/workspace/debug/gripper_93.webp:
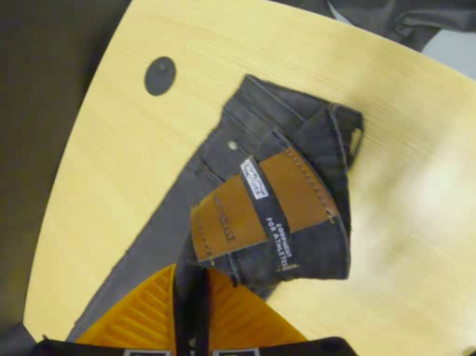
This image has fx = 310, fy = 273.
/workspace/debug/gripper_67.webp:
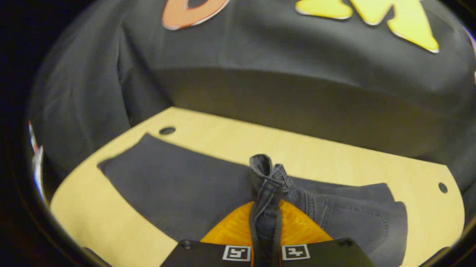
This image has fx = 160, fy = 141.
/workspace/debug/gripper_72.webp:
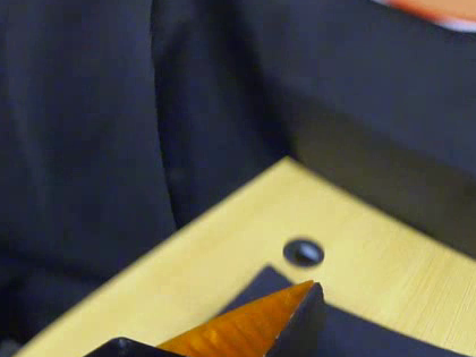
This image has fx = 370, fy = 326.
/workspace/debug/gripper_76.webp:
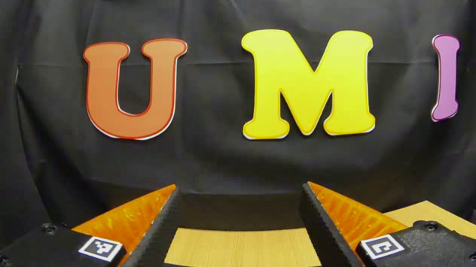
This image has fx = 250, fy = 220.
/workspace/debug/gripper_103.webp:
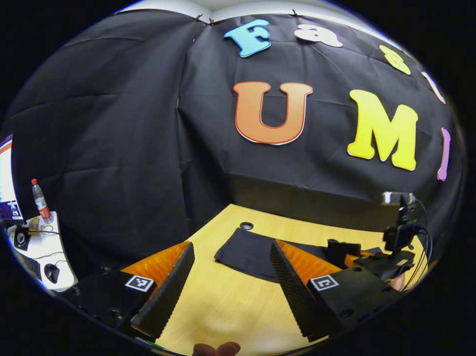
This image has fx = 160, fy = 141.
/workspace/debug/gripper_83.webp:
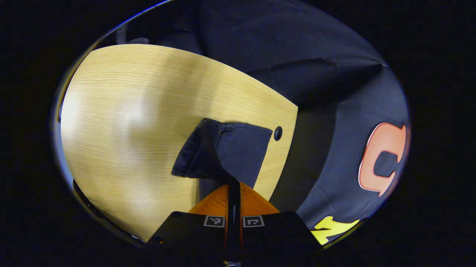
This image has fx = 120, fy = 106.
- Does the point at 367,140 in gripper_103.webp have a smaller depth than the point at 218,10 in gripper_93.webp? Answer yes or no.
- no
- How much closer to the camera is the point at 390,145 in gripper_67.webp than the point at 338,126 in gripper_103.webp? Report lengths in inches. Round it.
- 4 inches
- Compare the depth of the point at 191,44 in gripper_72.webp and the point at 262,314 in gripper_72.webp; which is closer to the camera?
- the point at 262,314 in gripper_72.webp
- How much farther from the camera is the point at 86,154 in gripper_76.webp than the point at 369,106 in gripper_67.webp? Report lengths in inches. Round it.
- 11 inches
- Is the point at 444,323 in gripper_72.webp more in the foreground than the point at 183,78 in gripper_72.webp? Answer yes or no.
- yes
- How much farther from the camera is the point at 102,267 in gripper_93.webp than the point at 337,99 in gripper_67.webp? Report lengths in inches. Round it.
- 4 inches
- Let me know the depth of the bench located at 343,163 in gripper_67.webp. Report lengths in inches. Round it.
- 14 inches
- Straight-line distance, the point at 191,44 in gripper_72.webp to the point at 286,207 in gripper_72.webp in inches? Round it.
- 10 inches
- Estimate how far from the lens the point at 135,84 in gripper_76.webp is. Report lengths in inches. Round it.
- 22 inches
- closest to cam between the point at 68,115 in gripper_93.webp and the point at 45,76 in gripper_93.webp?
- the point at 45,76 in gripper_93.webp
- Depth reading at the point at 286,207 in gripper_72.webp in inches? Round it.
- 15 inches
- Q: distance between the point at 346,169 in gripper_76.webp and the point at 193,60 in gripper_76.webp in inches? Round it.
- 19 inches
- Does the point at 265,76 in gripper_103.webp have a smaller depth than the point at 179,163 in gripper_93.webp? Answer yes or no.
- no
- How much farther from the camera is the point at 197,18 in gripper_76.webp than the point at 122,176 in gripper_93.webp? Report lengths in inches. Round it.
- 4 inches
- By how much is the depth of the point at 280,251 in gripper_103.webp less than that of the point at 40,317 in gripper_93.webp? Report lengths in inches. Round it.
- 19 inches
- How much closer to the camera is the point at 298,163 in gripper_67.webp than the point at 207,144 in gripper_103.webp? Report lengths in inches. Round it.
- 11 inches
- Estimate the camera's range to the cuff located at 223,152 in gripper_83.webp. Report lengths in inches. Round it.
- 11 inches
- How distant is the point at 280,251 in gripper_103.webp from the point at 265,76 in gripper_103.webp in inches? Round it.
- 26 inches
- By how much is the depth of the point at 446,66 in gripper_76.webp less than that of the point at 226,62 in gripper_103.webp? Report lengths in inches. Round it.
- 3 inches
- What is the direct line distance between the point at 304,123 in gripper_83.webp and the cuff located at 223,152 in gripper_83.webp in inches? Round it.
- 15 inches
